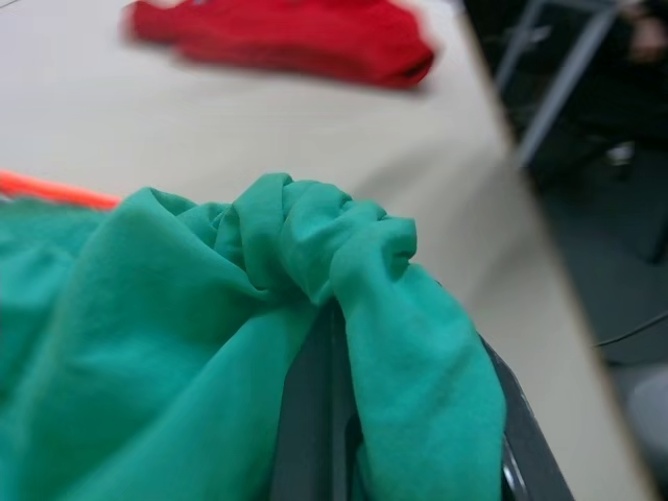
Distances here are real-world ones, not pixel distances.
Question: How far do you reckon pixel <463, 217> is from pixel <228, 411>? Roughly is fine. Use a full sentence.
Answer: A straight line from pixel <463, 217> to pixel <228, 411> would be 17cm long.

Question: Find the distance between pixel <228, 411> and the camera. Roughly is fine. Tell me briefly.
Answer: The depth of pixel <228, 411> is 8cm.

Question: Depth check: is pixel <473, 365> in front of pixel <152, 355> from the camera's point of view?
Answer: yes

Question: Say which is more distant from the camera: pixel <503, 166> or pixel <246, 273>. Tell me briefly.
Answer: For pixel <503, 166> versus pixel <246, 273>, the deeper object is pixel <503, 166>.

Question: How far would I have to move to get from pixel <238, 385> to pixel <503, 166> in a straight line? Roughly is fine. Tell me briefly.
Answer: From pixel <238, 385> to pixel <503, 166> it is 24cm.

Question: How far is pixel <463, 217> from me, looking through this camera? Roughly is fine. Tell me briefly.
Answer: Pixel <463, 217> has a depth from the camera of 22cm.

